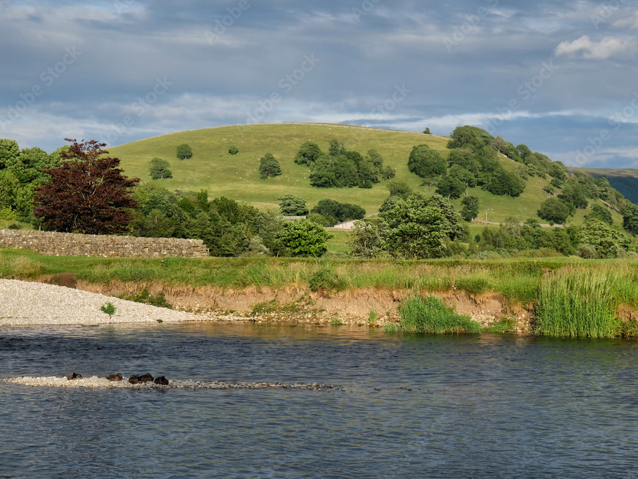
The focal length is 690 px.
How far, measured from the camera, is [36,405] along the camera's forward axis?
18691 millimetres

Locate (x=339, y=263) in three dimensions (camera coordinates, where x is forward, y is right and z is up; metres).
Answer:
(40.87, 1.23, -1.44)

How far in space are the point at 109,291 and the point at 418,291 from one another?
18.8 m

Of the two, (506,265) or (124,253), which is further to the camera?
(124,253)

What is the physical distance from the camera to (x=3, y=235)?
56076 millimetres

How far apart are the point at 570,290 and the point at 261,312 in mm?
16319

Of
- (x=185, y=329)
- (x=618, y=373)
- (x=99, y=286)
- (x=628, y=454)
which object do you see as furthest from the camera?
(x=99, y=286)

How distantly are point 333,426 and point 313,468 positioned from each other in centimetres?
312

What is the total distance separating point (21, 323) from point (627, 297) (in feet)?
98.2

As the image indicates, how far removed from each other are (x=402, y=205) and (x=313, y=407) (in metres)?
56.9

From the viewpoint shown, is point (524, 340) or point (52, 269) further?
point (52, 269)

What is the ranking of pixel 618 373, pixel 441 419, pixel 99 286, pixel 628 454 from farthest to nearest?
pixel 99 286 > pixel 618 373 > pixel 441 419 > pixel 628 454

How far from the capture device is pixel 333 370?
24.2 m

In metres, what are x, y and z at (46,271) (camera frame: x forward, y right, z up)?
(44.29, -17.45, -2.02)

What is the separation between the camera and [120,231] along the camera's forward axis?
6526 cm

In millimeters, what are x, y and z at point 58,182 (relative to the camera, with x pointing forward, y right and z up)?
(63700, -23976, 5281)

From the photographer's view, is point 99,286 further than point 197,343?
Yes

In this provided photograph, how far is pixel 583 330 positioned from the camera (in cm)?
3227

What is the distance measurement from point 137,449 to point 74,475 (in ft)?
6.06

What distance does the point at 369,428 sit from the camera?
56.3ft

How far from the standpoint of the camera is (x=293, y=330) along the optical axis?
1352 inches

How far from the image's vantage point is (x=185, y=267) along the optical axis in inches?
1718

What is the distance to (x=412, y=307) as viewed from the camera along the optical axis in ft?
115
